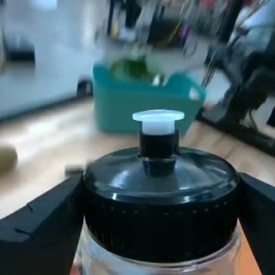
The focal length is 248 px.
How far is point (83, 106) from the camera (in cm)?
68.7
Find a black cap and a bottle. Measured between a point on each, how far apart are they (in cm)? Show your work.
Black cap: pixel (159, 183), depth ≈ 8.4 cm
Bottle: pixel (160, 243), depth ≈ 7.8 cm
Offset across the image ≈ 1.8 cm
Depth offset = 8.4 − 7.8 = 0.6 cm
Total distance = √(offset across the image² + depth offset²) = √(1.8² + 0.6²) = 1.9 cm
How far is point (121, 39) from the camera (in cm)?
497.0
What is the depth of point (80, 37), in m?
4.779
